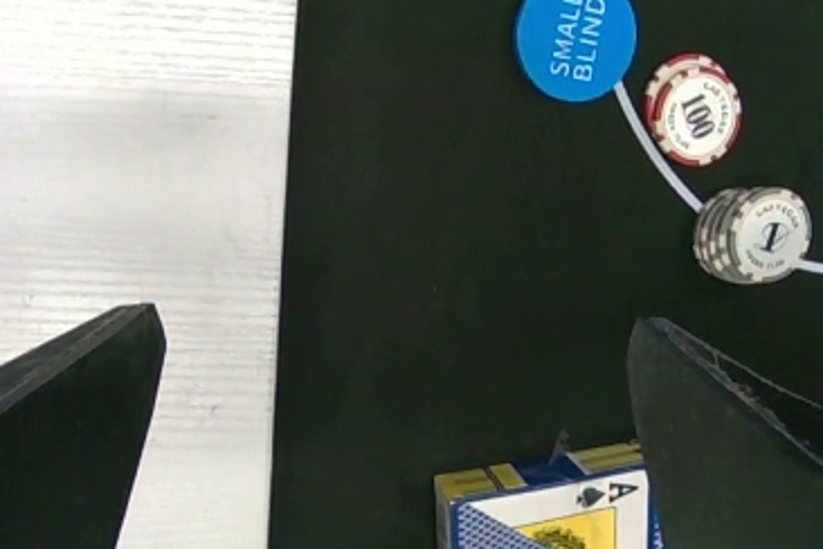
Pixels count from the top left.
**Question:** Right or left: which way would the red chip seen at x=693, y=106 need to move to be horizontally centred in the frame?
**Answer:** Left

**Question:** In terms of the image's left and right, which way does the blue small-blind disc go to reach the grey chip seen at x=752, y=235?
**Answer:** Right

